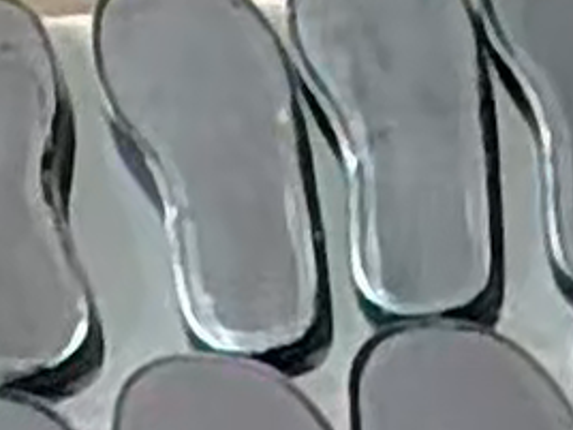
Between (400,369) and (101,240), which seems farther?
(101,240)

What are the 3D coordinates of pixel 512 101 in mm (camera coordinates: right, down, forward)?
(117, -58, 847)

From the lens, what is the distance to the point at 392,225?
0.806 metres

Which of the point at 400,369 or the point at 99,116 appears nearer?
the point at 400,369

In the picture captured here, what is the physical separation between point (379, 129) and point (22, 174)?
18.2 cm

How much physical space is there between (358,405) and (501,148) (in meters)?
0.179

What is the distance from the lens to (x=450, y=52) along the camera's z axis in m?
0.849

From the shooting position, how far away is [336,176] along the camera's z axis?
827 millimetres

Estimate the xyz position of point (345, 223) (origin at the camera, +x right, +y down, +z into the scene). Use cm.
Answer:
(2.9, 0.4, 81.3)

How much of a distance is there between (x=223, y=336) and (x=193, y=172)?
8.8 centimetres

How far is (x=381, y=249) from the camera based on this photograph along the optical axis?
80.0 centimetres

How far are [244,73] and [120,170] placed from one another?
0.080 metres

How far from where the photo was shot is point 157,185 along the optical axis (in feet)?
2.676

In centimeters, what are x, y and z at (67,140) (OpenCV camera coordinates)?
(-11.3, -3.9, 84.7)

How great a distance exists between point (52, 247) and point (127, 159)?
0.061 metres

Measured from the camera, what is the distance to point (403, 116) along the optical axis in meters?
0.835

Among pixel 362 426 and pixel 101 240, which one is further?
pixel 101 240

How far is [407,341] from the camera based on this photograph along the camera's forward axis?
0.744 metres

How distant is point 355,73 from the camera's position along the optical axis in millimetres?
852

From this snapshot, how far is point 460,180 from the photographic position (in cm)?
81.3

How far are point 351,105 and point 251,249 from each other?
107 millimetres
